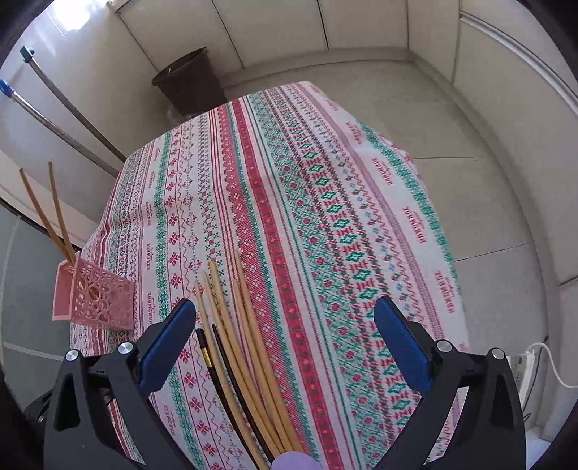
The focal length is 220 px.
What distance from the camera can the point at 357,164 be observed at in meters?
0.234

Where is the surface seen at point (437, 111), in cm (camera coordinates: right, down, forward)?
(54.8, -45.8, 56.4)

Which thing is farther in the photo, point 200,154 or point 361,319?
point 200,154

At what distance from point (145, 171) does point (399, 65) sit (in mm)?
1156

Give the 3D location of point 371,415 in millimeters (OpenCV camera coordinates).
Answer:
(74, 150, 134)

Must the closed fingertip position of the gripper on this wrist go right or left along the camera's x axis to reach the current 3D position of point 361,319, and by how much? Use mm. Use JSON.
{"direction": "right", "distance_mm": 63}

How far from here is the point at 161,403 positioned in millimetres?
178

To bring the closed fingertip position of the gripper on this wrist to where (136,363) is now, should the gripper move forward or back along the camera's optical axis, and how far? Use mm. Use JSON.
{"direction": "back", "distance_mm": 72}

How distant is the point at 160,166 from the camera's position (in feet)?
1.074

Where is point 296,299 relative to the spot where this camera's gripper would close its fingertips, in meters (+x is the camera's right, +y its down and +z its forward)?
(0.009, 0.018, 0.066)

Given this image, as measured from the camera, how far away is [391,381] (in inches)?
5.65

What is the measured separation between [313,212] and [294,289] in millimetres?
81

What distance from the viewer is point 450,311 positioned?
0.491 feet

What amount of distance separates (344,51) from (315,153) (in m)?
0.964

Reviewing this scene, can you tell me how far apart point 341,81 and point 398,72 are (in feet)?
0.996

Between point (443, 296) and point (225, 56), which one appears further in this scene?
point (225, 56)

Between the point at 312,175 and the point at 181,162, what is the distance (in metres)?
0.214

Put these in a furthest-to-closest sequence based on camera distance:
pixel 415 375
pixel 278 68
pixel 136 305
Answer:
1. pixel 278 68
2. pixel 136 305
3. pixel 415 375

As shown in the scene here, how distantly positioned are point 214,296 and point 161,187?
0.200 meters

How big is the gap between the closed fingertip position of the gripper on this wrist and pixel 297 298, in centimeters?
6.9

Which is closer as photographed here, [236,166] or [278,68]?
[236,166]

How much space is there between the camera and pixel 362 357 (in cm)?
16.0

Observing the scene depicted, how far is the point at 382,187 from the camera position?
8.52 inches

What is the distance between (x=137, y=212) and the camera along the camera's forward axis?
0.300 meters

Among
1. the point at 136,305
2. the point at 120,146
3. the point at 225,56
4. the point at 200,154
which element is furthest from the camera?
the point at 225,56

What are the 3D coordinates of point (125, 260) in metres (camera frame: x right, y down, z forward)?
(-0.245, 0.033, 0.277)

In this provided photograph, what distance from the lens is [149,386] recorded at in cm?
5.6
